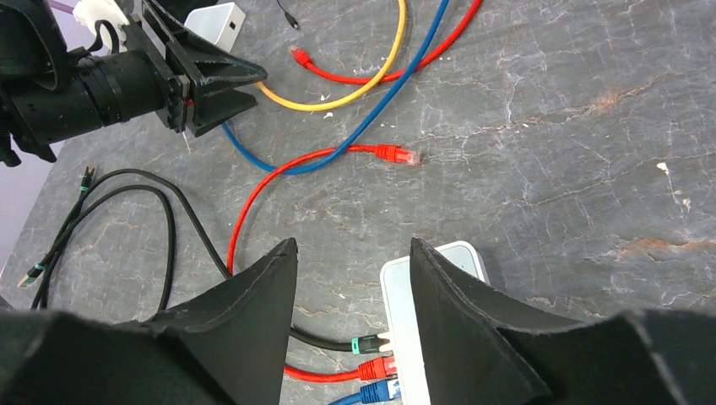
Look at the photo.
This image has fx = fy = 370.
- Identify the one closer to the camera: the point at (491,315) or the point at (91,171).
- The point at (491,315).
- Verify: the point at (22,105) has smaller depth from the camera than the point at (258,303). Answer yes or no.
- No.
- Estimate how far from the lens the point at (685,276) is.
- 7.8 inches.
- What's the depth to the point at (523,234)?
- 9.6 inches.
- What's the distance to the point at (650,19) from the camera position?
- 9.8 inches.
